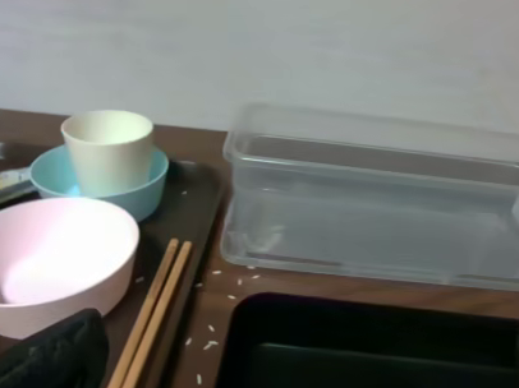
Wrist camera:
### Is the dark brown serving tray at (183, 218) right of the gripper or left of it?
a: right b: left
b

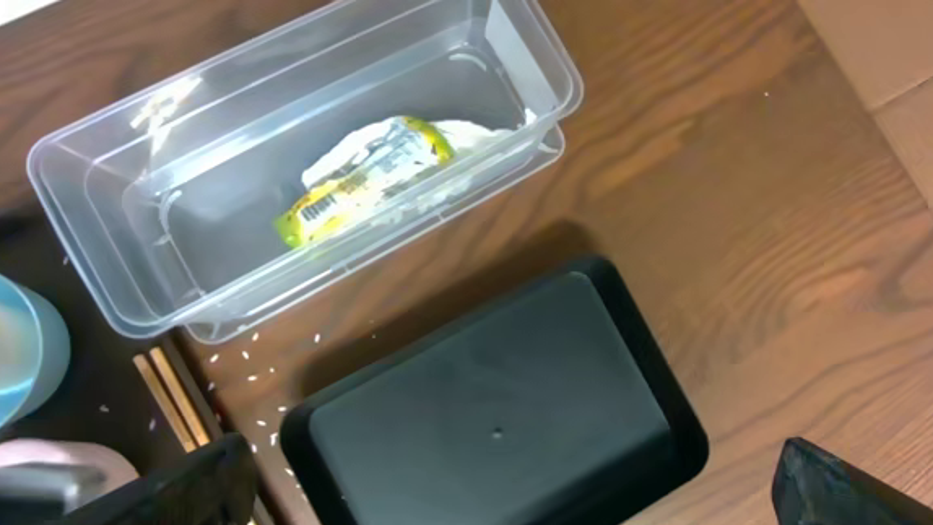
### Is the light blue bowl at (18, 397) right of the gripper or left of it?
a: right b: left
b

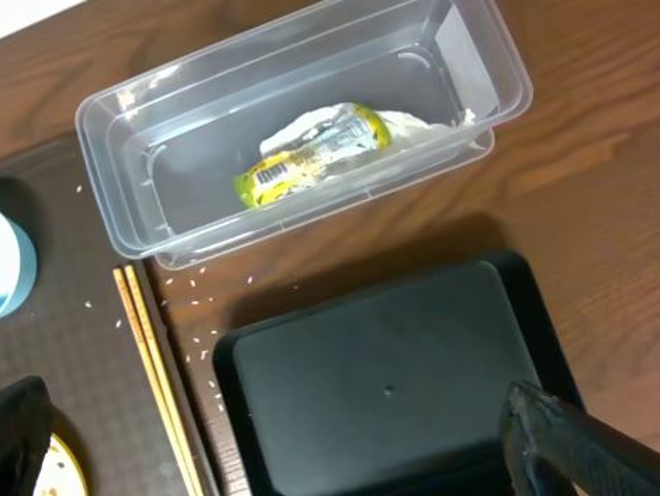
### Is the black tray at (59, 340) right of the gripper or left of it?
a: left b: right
a

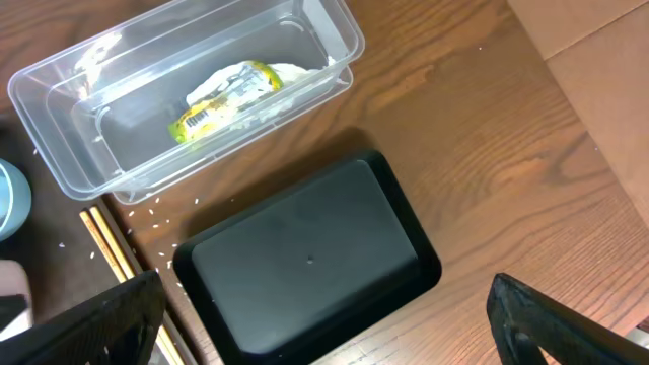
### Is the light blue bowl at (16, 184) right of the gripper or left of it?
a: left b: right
a

